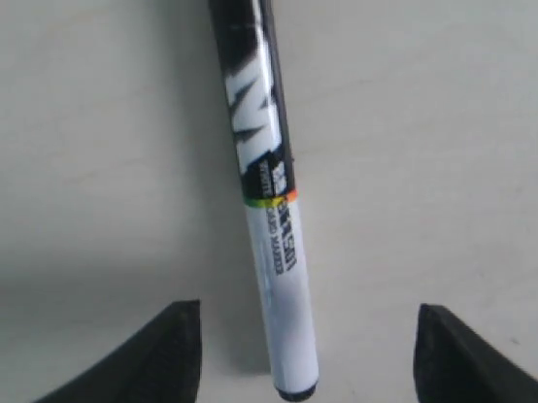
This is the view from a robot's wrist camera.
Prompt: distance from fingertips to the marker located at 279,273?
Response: 0.023 metres.

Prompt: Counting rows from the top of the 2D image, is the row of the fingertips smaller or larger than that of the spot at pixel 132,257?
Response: Larger.

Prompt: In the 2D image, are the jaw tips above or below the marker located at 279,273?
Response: Below.

